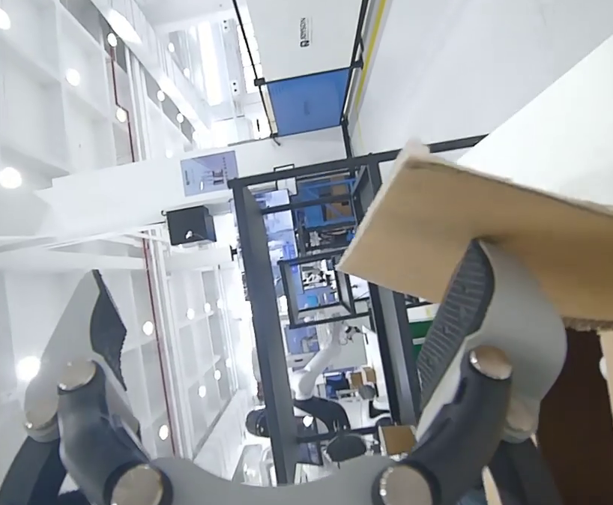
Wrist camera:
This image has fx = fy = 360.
I'm wondering how far the spot at pixel (528, 359) is from the spot at pixel (111, 393).
(A) 17 centimeters
(B) 9 centimeters
(C) 5 centimeters
Answer:
B
The spot at pixel (528, 359) is it farther from camera than the spot at pixel (143, 280)?
(A) Yes
(B) No
Answer:
B
What's the z-distance of the spot at pixel (230, 281) from the camera?
(A) 421 centimeters
(B) 609 centimeters
Answer:
B
Tell me how far it is between the spot at pixel (111, 480) and the spot at pixel (602, 264).
(A) 20 centimeters
(B) 30 centimeters
(C) 9 centimeters
(D) 14 centimeters
Answer:
D
If you measured from the camera, would the spot at pixel (602, 264) or the spot at pixel (109, 141) be closer?
(A) the spot at pixel (602, 264)
(B) the spot at pixel (109, 141)
Answer:
A
Range to the spot at pixel (111, 393)?
(A) 8 centimeters
(B) 5 centimeters
Answer:
A
Estimate the camera's range to the spot at pixel (111, 480).
(A) 4 centimeters
(B) 6 centimeters
Answer:
B
